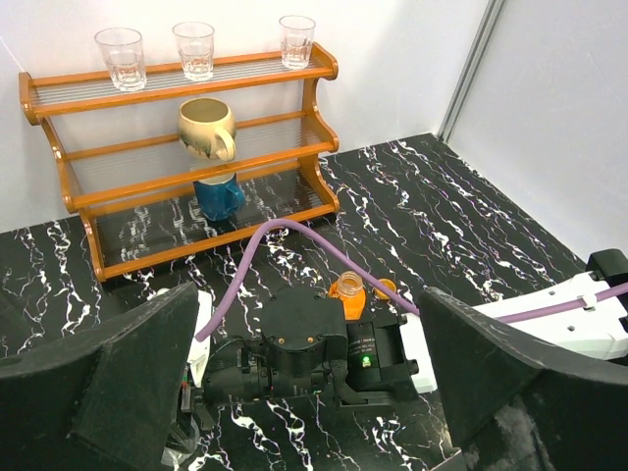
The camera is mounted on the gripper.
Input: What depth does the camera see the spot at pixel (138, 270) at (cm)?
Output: roughly 71.2 centimeters
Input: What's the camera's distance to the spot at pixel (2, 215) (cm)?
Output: roughly 71.4 centimeters
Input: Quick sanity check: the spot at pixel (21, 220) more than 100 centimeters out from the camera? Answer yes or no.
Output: no
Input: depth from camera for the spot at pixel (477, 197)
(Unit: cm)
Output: roughly 95.4 centimeters
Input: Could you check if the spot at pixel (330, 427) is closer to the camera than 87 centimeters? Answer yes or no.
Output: yes
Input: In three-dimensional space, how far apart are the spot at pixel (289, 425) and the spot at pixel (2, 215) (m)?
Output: roughly 0.657 meters
